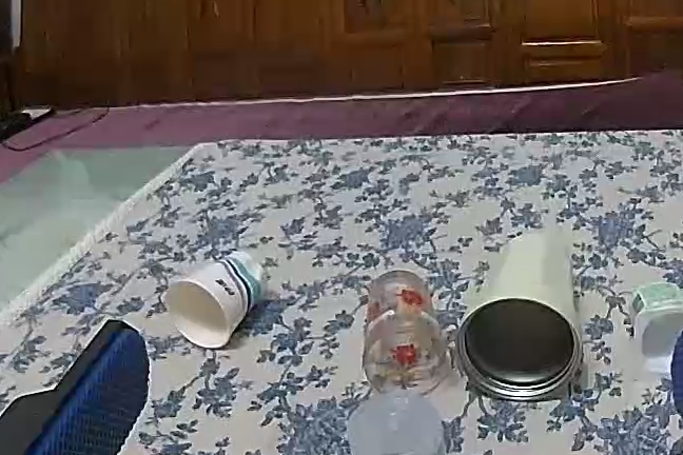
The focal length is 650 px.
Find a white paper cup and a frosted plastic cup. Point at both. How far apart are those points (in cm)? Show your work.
White paper cup: pixel (211, 301), depth ≈ 54.3 cm
Frosted plastic cup: pixel (398, 453), depth ≈ 33.0 cm
Offset across the image ≈ 17.2 cm
Depth offset = 54.3 - 33.0 = 21.3 cm
Total distance = √(offset across the image² + depth offset²) = √(17.2² + 21.3²) = 27.4 cm
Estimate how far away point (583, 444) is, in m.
0.408
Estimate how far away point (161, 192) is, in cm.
89.1
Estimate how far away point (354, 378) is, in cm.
50.5
